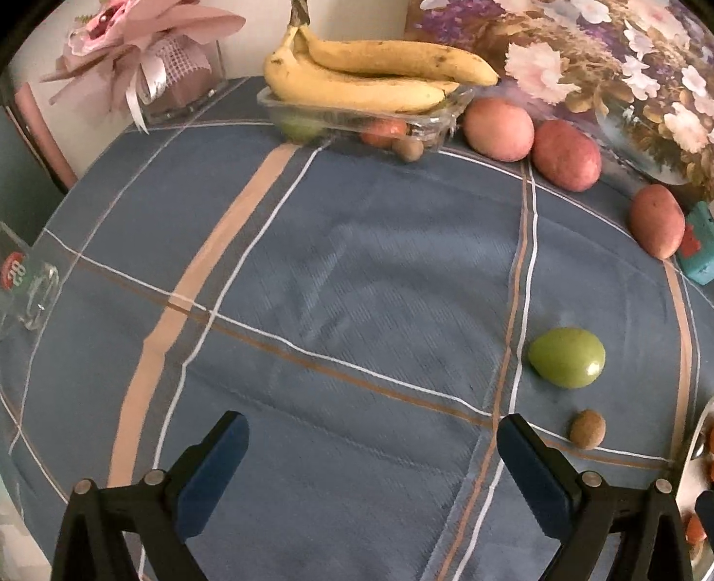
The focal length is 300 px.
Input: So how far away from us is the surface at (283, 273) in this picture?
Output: around 194 millimeters
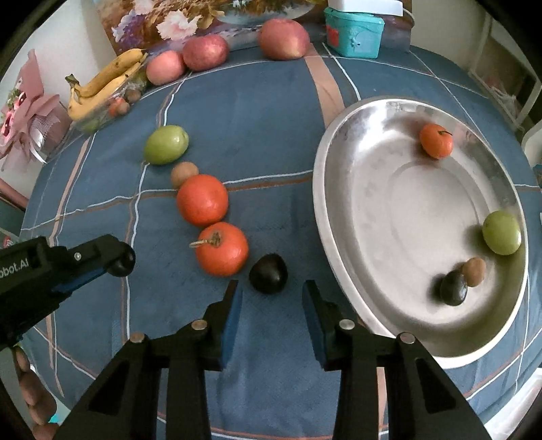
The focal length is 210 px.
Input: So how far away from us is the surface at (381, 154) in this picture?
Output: around 155 millimeters
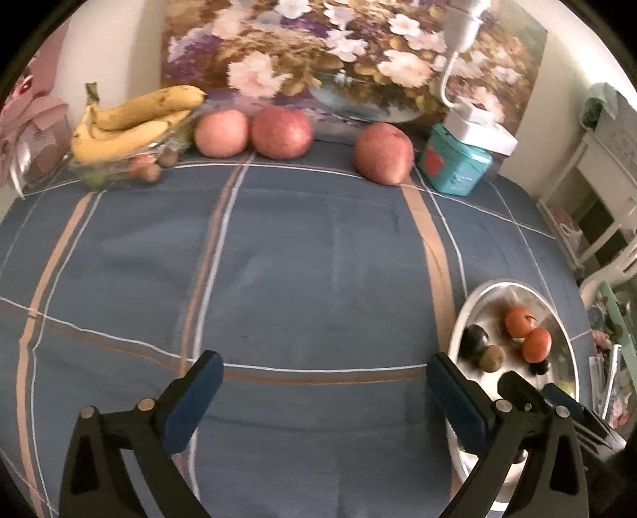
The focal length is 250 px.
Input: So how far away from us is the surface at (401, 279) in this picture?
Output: around 207 millimeters
